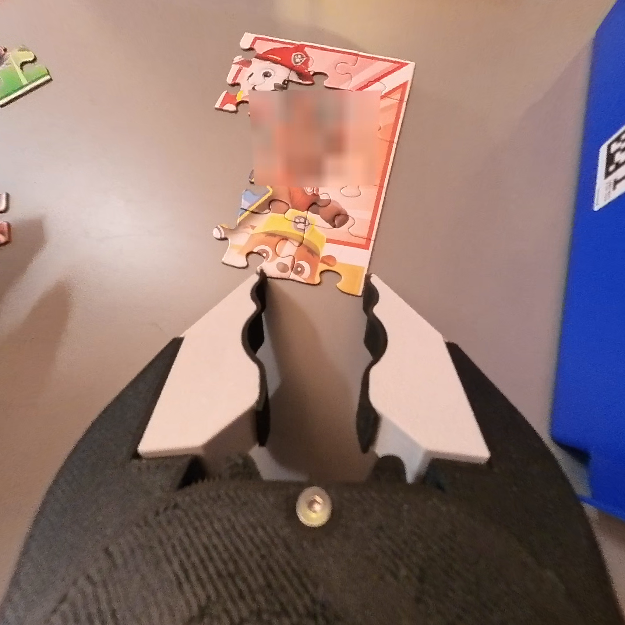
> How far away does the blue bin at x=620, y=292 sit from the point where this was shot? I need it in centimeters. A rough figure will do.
11 cm
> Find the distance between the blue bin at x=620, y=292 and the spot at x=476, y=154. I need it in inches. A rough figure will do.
4 in
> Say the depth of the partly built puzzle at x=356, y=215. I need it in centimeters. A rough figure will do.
16 cm
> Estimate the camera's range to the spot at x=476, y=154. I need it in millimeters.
171 mm
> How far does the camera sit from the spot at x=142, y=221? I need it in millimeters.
166 mm
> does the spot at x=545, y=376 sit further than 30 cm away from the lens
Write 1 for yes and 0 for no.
0
